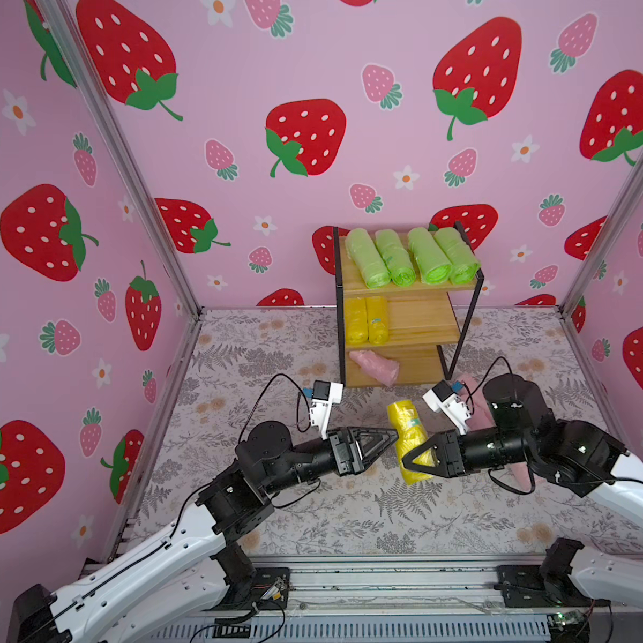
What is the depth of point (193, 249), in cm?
108.9
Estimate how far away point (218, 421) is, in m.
0.985
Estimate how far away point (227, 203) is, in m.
0.990
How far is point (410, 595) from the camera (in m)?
0.751
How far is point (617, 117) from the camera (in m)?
0.848
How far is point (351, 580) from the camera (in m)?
0.767
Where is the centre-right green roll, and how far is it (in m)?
(462, 264), 0.772 m
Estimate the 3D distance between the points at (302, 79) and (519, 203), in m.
0.597
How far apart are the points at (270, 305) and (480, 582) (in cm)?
92.8
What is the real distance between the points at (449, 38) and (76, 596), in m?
1.040
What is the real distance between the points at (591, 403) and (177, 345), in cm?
118.1
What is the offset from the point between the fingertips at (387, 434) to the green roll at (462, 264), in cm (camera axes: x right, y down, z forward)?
15.8, -30.4, 13.9
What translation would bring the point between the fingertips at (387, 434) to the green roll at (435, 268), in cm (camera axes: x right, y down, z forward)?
10.7, -29.8, 14.9
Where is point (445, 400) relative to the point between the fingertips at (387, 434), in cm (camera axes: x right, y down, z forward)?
8.9, -5.7, -1.7
